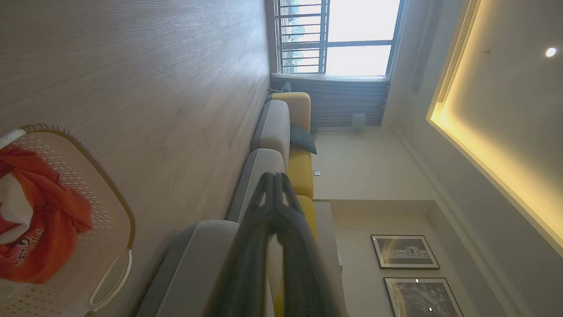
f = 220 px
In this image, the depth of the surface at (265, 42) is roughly 3.16 m.
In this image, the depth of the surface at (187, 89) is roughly 0.94 m.
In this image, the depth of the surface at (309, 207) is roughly 2.16 m.
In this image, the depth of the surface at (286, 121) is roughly 2.55 m.
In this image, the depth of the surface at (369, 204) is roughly 2.77 m.
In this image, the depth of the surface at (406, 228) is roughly 2.76 m.
